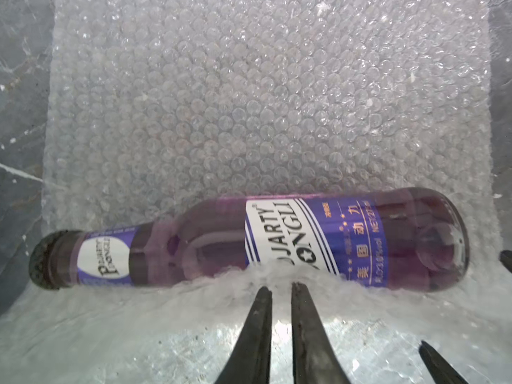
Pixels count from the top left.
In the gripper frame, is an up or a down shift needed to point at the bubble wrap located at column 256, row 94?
Up
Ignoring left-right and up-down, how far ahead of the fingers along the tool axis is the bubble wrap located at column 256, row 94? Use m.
~0.108 m
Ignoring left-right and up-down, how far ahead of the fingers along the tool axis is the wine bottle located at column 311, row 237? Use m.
~0.016 m
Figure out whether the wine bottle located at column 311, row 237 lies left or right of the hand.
Right
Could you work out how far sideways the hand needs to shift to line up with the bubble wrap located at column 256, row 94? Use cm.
Left 1.7 cm
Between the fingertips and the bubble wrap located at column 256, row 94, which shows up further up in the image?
The bubble wrap located at column 256, row 94
